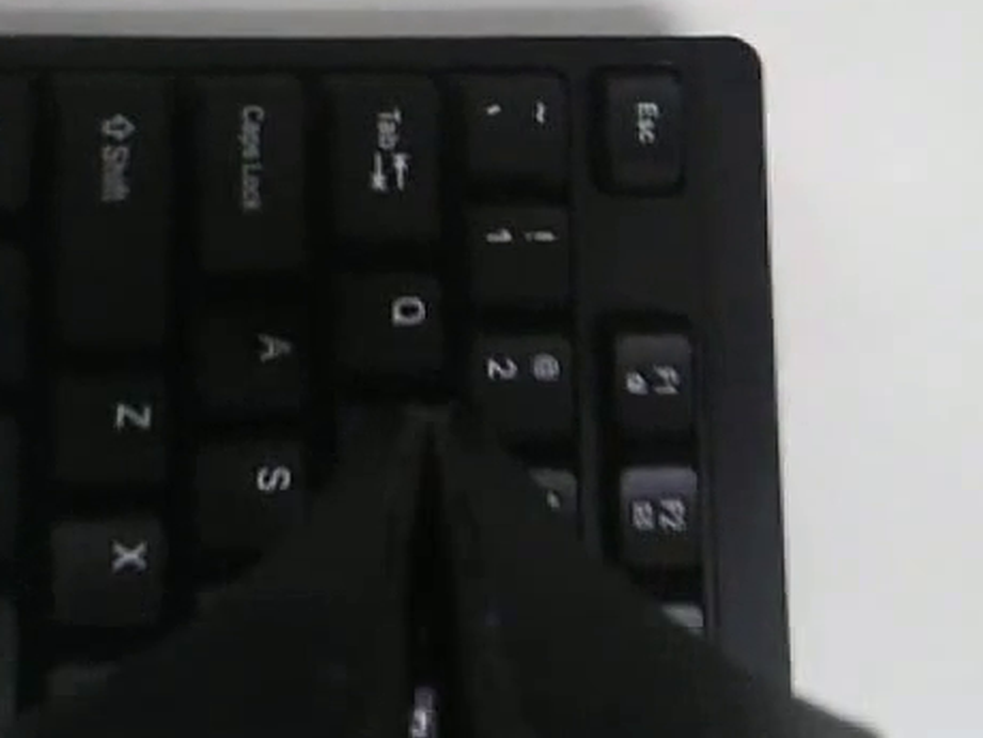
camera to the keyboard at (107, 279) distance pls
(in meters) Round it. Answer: about 0.15 meters
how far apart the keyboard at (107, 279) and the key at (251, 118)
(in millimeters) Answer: about 30 millimeters
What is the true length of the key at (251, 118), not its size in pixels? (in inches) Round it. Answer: about 1 inch
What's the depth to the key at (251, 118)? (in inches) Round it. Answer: about 6 inches
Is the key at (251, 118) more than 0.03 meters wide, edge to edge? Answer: no
